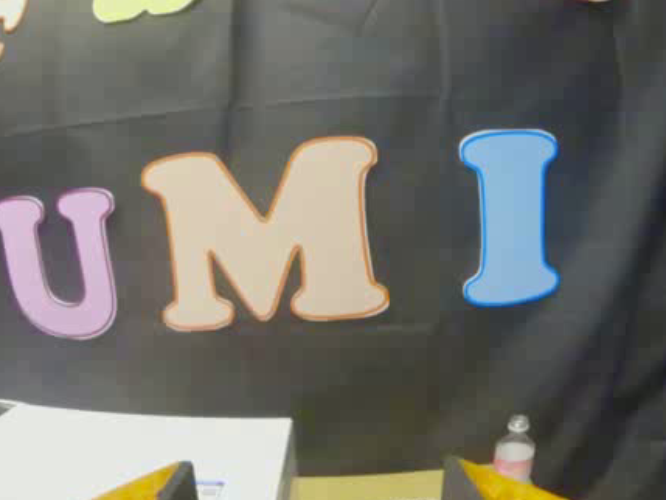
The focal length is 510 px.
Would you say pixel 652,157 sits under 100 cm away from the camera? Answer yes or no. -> yes
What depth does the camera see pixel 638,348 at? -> 72.5 cm
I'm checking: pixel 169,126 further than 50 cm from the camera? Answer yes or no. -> yes
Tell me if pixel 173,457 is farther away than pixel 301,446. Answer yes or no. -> no
